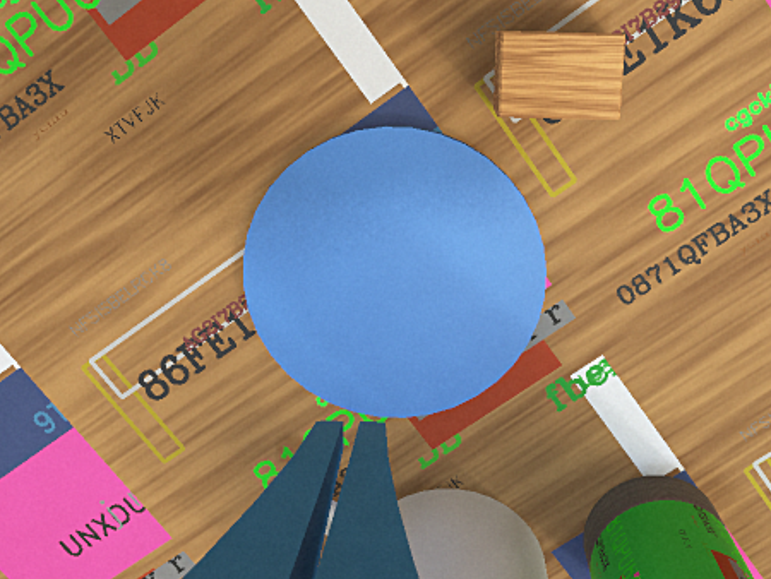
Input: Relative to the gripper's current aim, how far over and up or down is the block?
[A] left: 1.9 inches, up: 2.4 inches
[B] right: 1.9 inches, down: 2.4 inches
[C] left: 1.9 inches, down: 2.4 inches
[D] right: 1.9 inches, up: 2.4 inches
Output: [D] right: 1.9 inches, up: 2.4 inches
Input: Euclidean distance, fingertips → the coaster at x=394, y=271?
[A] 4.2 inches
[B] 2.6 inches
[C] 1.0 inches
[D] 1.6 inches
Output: [A] 4.2 inches
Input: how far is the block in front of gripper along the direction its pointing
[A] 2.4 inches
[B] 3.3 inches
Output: [B] 3.3 inches
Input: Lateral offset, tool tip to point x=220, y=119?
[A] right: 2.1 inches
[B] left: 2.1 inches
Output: [B] left: 2.1 inches
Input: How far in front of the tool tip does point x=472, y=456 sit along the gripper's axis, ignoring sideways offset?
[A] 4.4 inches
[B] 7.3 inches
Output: [A] 4.4 inches
